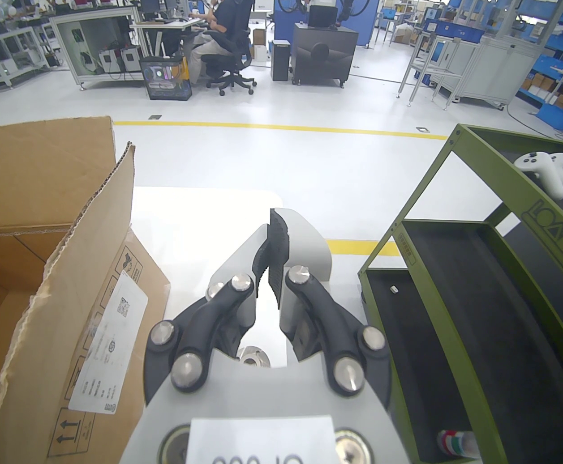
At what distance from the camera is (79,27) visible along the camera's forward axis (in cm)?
224.6

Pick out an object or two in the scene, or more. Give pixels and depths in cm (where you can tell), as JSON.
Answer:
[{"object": "white controller", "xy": [543, 169]}, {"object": "green metal cart", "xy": [464, 284], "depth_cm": 61.7}]

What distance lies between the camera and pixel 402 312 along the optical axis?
852 mm

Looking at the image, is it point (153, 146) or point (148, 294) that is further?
point (153, 146)

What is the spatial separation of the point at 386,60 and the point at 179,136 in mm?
4660

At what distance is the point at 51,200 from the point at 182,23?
3.296 m

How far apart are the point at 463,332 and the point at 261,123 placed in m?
2.243

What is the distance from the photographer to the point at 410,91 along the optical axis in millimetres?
3144

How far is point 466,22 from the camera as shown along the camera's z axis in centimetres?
232.8

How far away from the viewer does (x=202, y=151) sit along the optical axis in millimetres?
1765

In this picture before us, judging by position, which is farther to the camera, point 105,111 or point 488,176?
point 105,111

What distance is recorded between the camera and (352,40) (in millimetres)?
2581

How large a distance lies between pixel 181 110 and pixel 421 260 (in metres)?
2.678

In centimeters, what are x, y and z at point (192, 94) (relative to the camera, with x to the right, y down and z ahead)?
(-112.5, -173.4, 256.8)

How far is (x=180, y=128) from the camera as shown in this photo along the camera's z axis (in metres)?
2.011

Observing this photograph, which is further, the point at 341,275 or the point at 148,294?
the point at 341,275

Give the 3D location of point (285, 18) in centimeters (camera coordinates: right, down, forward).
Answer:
(7.8, -365.2, 335.9)

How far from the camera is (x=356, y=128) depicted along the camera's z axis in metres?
2.229
